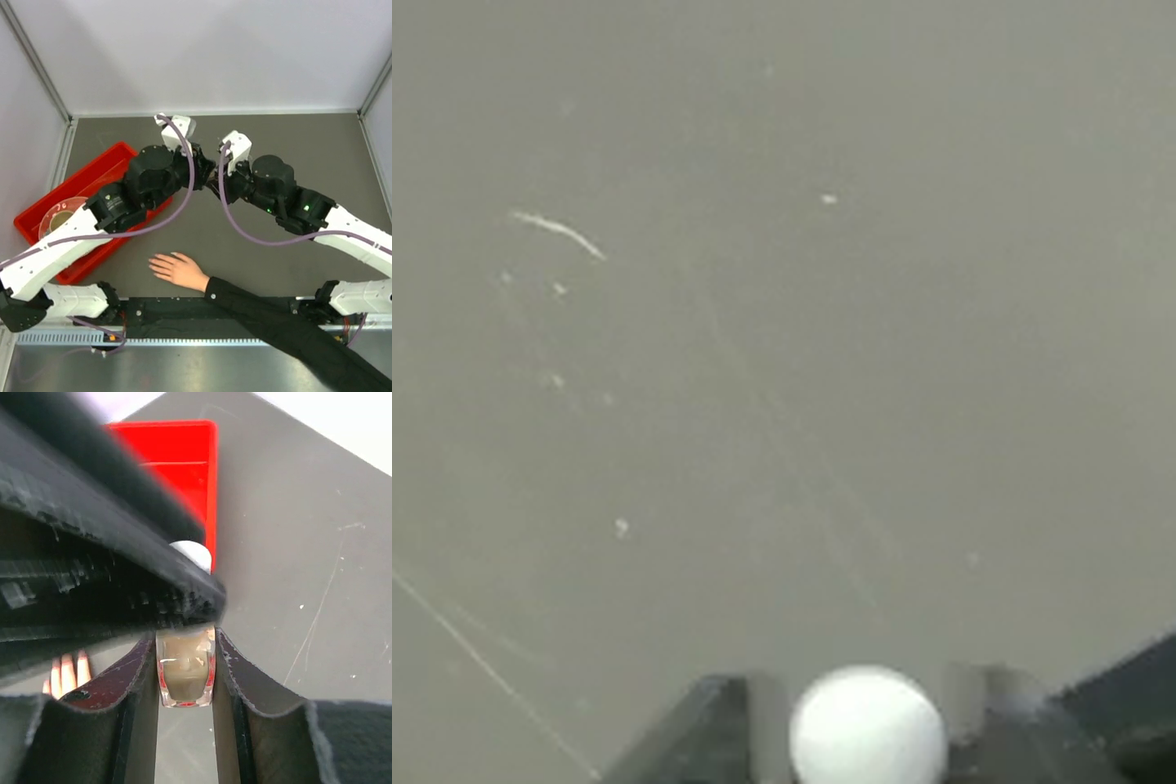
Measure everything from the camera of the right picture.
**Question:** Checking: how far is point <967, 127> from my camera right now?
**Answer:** approximately 682 millimetres

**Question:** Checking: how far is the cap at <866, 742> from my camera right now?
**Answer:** approximately 133 millimetres

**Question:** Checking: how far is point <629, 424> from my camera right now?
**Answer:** approximately 558 millimetres

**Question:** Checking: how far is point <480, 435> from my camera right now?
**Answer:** approximately 541 millimetres

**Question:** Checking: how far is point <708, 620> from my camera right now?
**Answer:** approximately 524 millimetres

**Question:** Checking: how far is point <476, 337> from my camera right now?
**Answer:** approximately 562 millimetres

